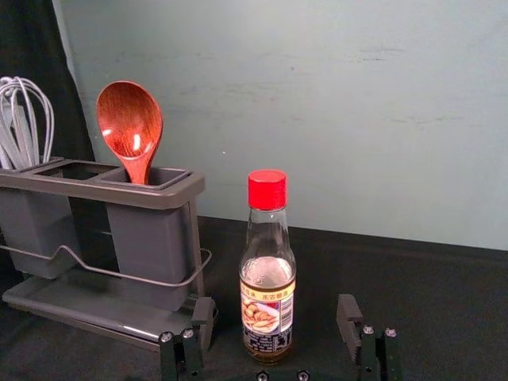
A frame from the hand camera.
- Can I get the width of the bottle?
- About 0.044 m
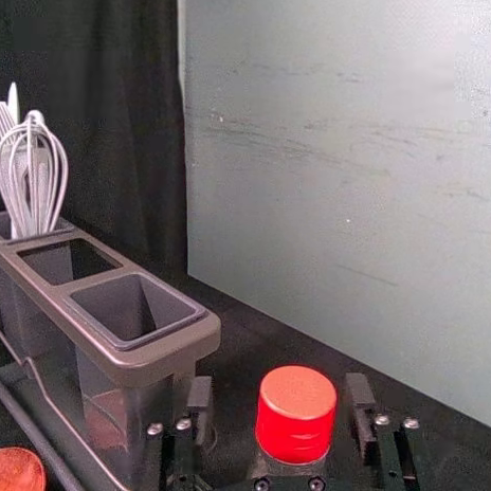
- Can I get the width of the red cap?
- About 0.029 m
